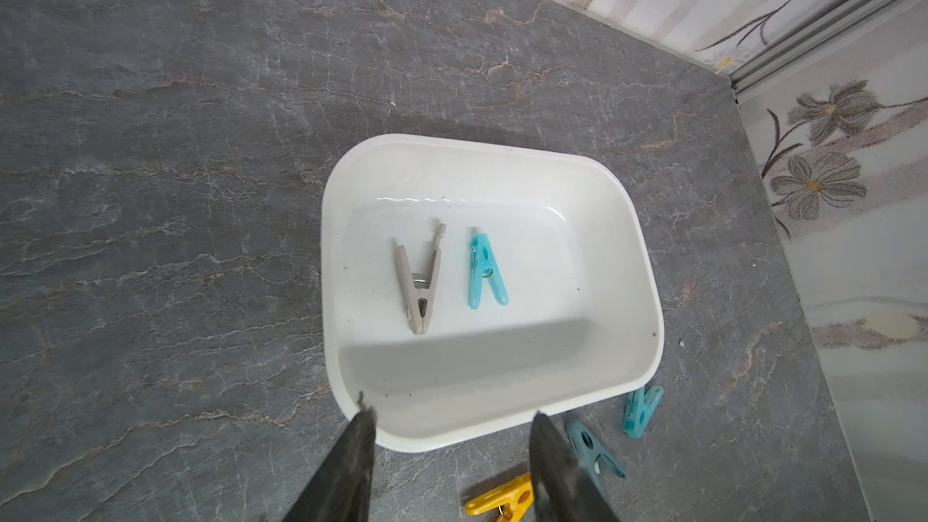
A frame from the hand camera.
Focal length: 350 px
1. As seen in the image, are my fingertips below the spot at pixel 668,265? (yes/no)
Yes.
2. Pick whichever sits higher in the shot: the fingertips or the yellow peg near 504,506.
The fingertips are higher in the shot.
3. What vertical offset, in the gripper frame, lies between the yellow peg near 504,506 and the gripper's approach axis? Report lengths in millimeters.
According to the wrist camera, the yellow peg near 504,506 sits relative to the claw's center line at 175 millimeters down.
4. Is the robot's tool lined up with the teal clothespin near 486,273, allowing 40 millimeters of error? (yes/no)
no
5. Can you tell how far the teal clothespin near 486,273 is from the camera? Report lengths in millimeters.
From the viewpoint of this photo, the teal clothespin near 486,273 is 275 millimeters away.
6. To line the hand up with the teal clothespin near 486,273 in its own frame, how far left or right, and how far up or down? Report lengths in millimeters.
The alignment correction needed for the teal clothespin near 486,273 in the end effector's frame is 30 millimeters right and 65 millimeters down.
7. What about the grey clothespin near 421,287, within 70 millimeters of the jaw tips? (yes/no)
no
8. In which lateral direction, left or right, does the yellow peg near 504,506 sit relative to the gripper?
To center on the yellow peg near 504,506, the arm must translate right.
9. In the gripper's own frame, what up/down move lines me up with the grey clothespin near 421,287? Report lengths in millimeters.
The up/down move of the end effector in its own frame that lines it up with the grey clothespin near 421,287 is 57 millimeters down.
